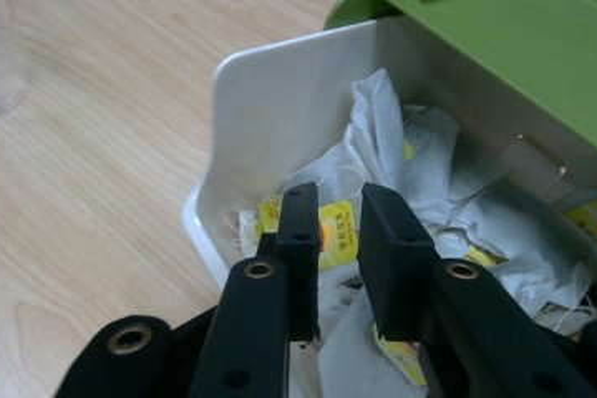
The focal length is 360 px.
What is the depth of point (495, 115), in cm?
16.8
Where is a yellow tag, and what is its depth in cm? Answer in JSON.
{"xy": [339, 251], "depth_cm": 15.0}
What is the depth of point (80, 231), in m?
0.195
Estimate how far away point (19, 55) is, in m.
0.273
